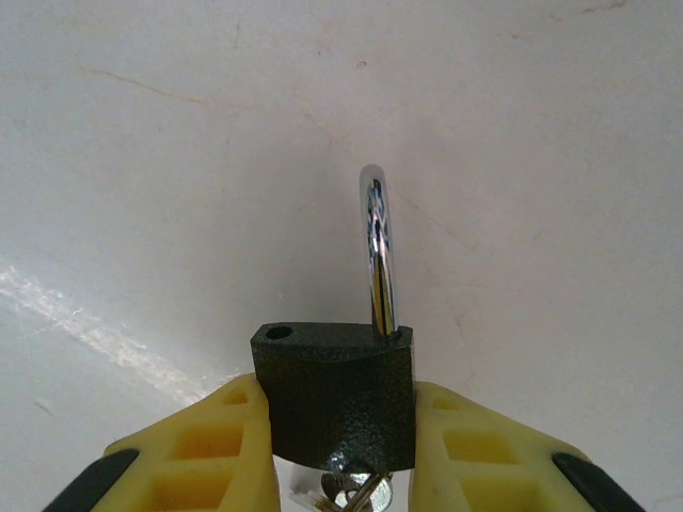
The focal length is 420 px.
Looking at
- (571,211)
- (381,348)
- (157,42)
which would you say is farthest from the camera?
(571,211)

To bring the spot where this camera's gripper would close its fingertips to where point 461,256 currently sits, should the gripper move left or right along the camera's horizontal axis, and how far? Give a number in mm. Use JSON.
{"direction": "right", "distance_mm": 34}

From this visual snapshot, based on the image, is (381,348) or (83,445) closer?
(381,348)

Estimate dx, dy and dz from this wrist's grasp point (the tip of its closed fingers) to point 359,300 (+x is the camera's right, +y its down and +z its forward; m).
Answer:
(0.004, -0.021, 0.024)

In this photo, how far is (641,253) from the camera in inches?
4.96

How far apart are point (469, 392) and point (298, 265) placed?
6.5cm

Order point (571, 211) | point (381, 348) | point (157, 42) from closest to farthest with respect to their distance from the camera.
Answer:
1. point (381, 348)
2. point (157, 42)
3. point (571, 211)

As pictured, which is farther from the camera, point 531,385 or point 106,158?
point 531,385

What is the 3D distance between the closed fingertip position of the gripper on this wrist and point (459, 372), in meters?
0.05

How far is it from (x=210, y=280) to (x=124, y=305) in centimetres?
2.4

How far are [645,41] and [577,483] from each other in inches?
4.74

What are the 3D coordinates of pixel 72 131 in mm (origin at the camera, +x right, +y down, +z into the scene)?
(-65, -30, 102)

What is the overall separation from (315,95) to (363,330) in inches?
2.40

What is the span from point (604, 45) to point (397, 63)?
5.9 centimetres

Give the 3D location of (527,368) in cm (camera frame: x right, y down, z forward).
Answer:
(5.8, 3.5, 12.8)

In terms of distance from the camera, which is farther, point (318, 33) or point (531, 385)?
point (531, 385)

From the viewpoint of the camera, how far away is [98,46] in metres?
0.10

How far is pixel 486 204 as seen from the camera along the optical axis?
0.385 ft

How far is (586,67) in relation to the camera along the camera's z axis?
11.5cm

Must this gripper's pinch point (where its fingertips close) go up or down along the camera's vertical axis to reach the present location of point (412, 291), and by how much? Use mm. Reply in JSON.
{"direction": "up", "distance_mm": 23}

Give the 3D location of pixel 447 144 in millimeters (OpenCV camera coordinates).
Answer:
(30, -30, 113)

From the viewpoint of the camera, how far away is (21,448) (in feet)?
0.37

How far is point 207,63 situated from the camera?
103 mm

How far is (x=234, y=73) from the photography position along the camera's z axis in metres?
0.10

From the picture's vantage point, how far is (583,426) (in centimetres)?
13.3

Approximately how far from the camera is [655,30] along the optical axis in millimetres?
115
